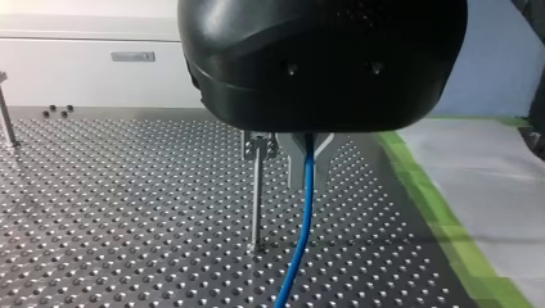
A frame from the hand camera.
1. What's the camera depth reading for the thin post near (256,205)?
37.5 centimeters
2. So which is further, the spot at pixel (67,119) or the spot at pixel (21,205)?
the spot at pixel (67,119)
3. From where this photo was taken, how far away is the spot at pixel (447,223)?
45.5 centimeters
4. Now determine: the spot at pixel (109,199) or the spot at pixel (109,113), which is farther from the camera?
the spot at pixel (109,113)
